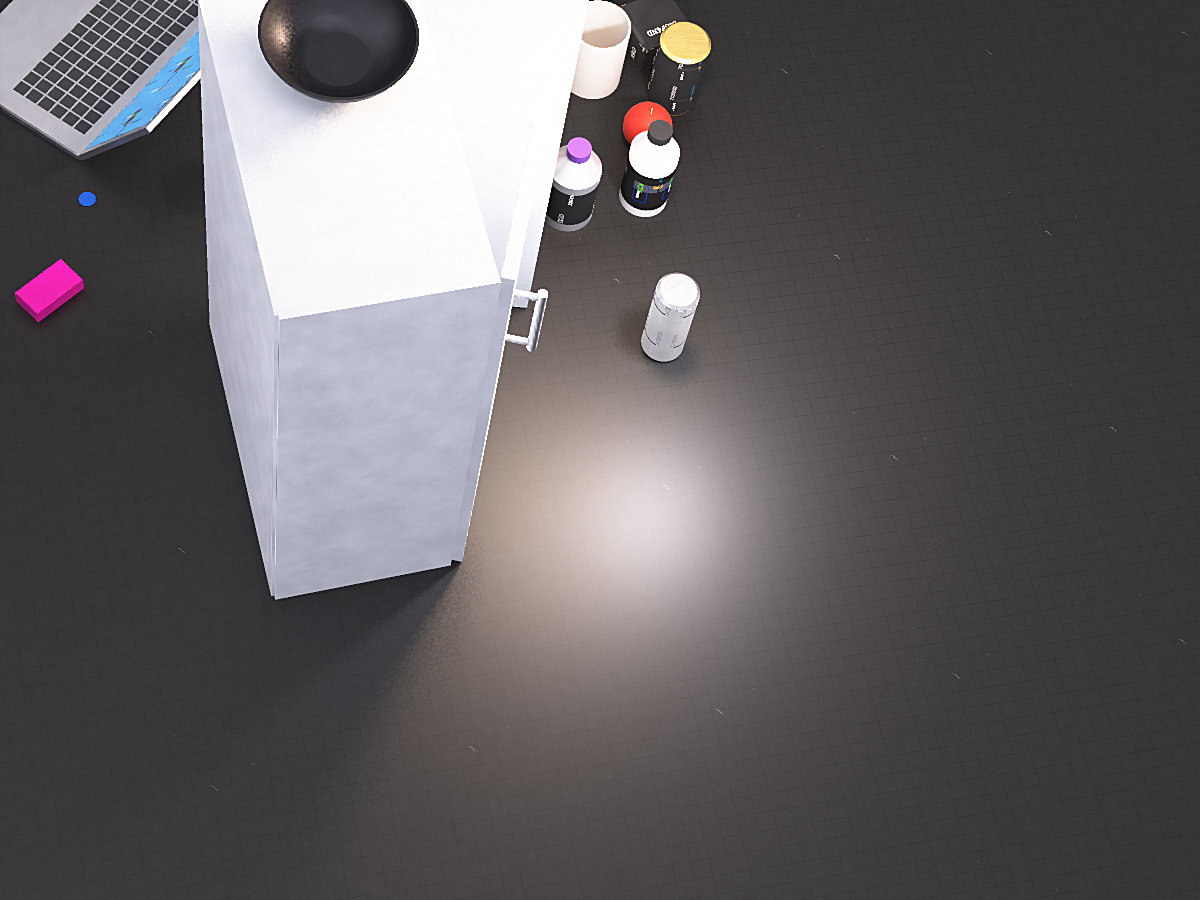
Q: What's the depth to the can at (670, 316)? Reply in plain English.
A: Approximately 2.81 meters.
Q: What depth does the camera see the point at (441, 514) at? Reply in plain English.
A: Roughly 2.61 meters.
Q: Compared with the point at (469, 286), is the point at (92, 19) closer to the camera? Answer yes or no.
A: no
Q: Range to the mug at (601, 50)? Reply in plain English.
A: Estimated at 2.98 meters.
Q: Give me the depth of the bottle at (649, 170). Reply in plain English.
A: About 2.91 meters.
